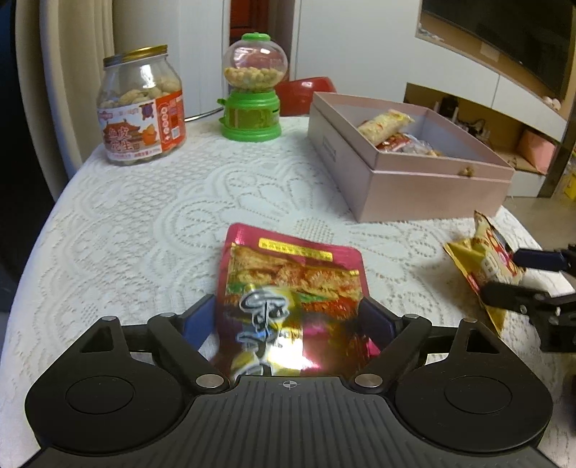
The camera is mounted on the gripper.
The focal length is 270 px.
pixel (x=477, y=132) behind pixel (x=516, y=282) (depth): 121.6 cm
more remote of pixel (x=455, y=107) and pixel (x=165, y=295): Pixel (x=455, y=107)
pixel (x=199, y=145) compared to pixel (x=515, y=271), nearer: Pixel (x=515, y=271)
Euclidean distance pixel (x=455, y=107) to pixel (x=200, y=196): 164.6 cm
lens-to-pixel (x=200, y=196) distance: 24.1 cm
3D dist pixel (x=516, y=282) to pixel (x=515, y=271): 1.1 cm
